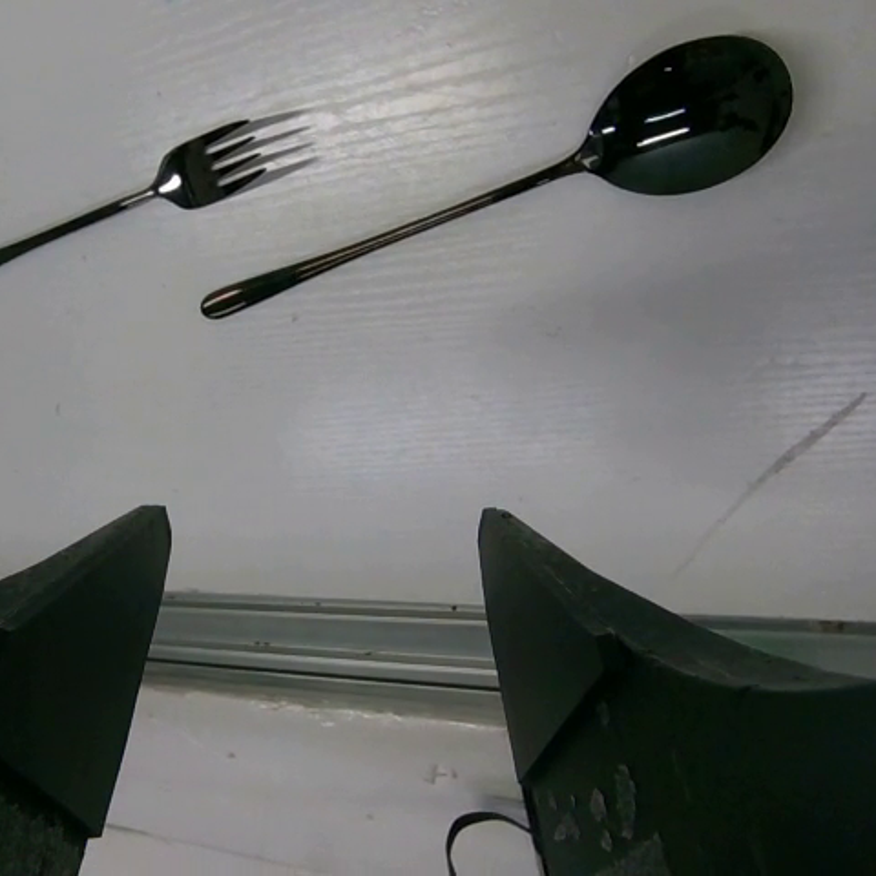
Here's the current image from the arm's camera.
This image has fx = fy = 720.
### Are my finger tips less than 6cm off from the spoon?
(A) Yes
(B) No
B

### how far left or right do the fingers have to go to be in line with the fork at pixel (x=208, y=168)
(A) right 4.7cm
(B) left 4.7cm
B

